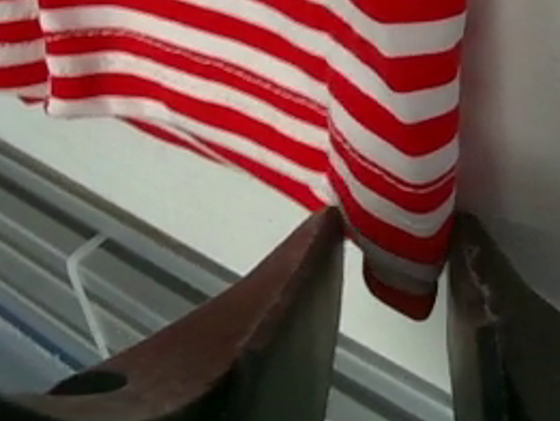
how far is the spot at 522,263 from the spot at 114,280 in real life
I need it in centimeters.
Straight line: 17.3 centimetres.
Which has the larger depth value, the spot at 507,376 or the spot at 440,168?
The more distant is the spot at 440,168.
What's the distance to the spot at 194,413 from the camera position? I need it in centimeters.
Roughly 6.4 centimetres from the viewpoint.
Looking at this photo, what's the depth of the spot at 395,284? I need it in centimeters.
Somewhere near 13.7 centimetres.
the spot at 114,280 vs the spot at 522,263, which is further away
The spot at 114,280 is farther.
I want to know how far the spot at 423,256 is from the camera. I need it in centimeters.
13.1 centimetres from the camera.
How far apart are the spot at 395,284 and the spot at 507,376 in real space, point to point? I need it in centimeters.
Approximately 6.2 centimetres.
